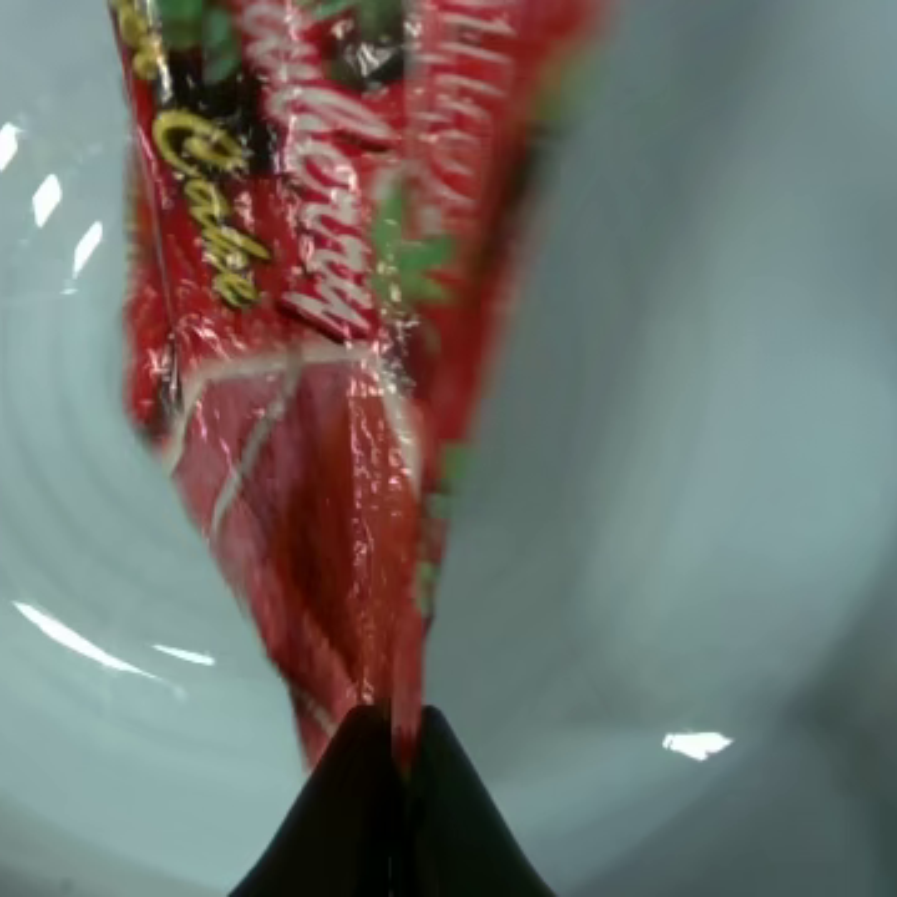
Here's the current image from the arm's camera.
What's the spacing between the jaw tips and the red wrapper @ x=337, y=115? About 6.9 cm straight-line.
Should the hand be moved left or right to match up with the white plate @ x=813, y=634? It's right for the white plate @ x=813, y=634.
